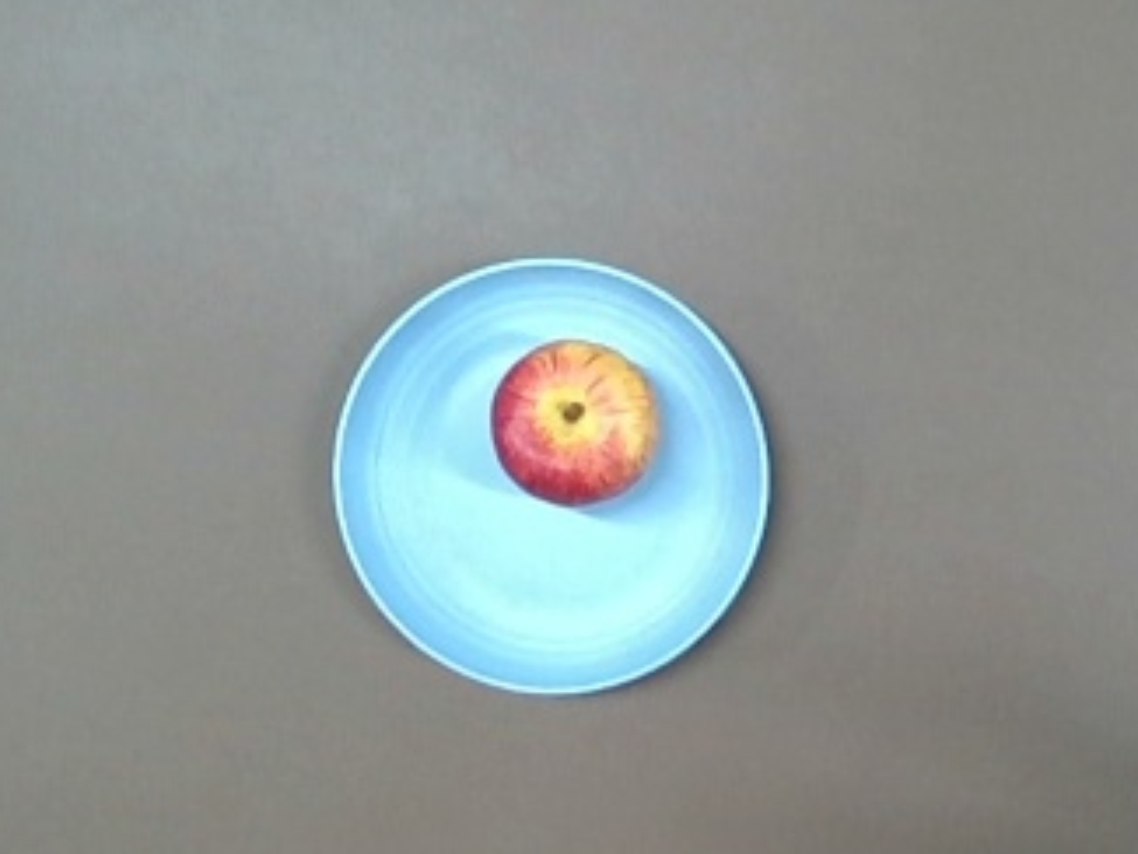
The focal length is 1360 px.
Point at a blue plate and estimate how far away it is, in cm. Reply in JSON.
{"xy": [537, 596], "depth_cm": 63.6}
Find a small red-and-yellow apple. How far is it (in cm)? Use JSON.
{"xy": [576, 404], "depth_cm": 57.5}
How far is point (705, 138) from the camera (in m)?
0.620
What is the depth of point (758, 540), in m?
0.619
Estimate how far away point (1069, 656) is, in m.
0.645
